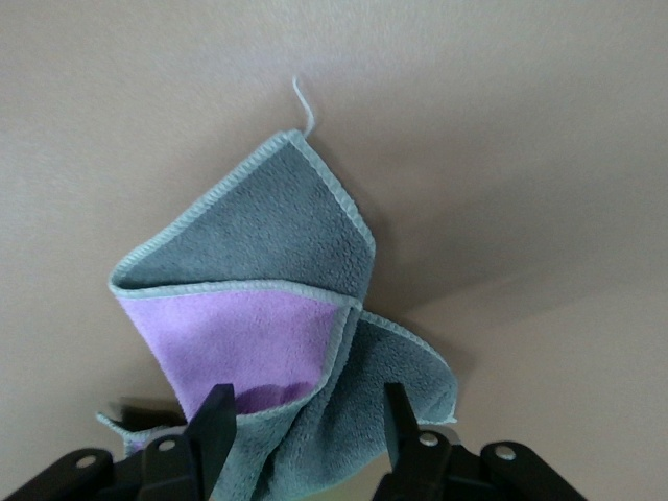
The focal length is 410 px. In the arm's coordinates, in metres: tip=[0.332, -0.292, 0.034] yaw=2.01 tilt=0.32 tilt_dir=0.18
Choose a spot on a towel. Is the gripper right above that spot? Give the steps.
Towel: at (277, 313)
Spot straight below the gripper: (314, 371)
Gap right in the image ≈ -0.020 m
Gap up in the image ≈ 0.016 m
Image right, in the arm's axes = (cos(yaw), sin(yaw)) = (cos(2.01), sin(2.01)) = (-0.425, 0.905)
Image up, in the arm's axes = (-sin(yaw), cos(yaw)) = (-0.905, -0.425)
Move = gap right × image right + gap up × image up = -0.020 × (-0.425, 0.905) + 0.016 × (-0.905, -0.425) = (-0.006, -0.025) m
New position = tip + move = (0.332, -0.292) + (-0.006, -0.025) = (0.326, -0.317) m
Distance to move = √((-0.006)² + (-0.025)²) = 0.026 m
Lined up (within 0.02 m)? 0.026 ≥ 0.02, so no
